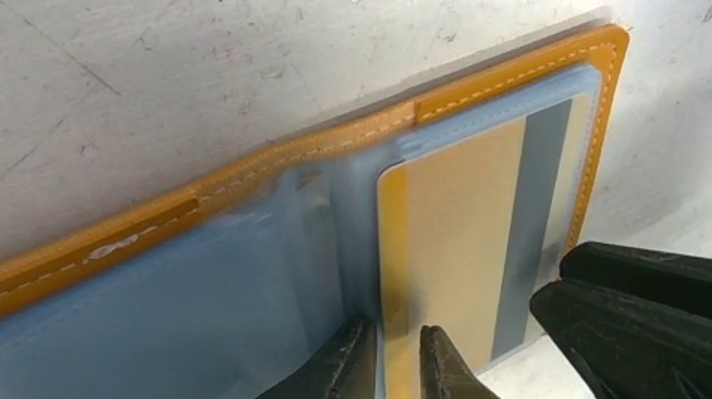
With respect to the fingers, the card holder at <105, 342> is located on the left.
